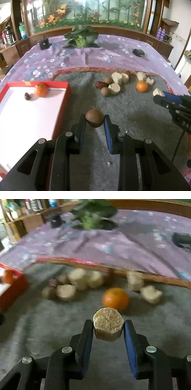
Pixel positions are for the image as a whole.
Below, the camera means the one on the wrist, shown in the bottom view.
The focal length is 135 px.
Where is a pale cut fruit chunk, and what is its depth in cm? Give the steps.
Pixel: (108, 326)
Opposite edges: (104, 340), (110, 307)
Size in pixels = √((110 - 104)² + (340 - 307)²) = 34 px
Real size ≈ 3.0 cm
Depth = focal length × real size / size in pixels = 135 × 3.0 / 34 = 11.9 cm
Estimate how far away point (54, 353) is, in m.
0.072
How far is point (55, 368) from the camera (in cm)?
6.0
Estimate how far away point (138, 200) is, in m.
0.968
